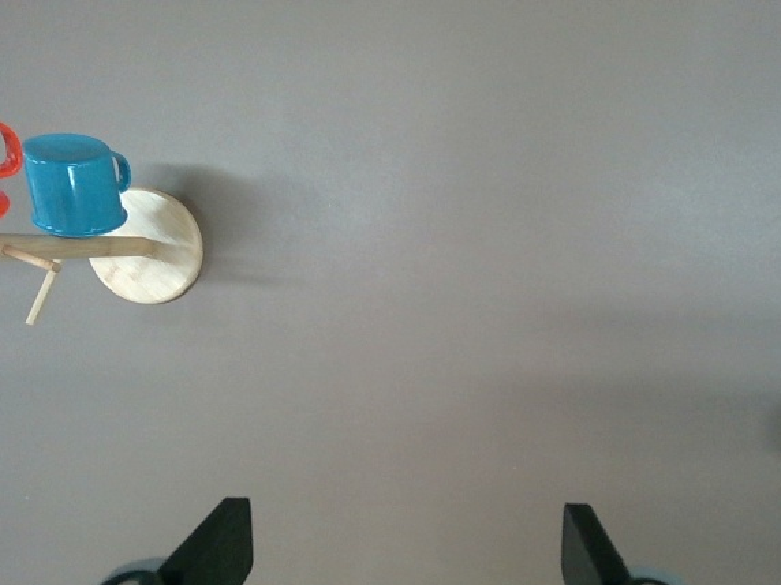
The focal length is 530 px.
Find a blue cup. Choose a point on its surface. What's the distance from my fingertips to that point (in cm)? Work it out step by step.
Where the fingertips would meet: pixel (408, 532), depth: about 16.4 cm
Blue cup: pixel (77, 190), depth: about 45.2 cm
Ahead = object depth - fingertip depth = 45.2 - 16.4 = 28.8 cm
Right of the fingertips: about -30.4 cm
Down from the fingertips: about -18.6 cm
Total distance = sqrt(ahead^2 + right^2 + down^2) = sqrt(28.8^2 + (-30.4)^2 + (-18.6)^2) = 45.8 cm
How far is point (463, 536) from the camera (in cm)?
66.2
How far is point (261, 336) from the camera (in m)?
0.624
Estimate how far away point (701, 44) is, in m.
0.560
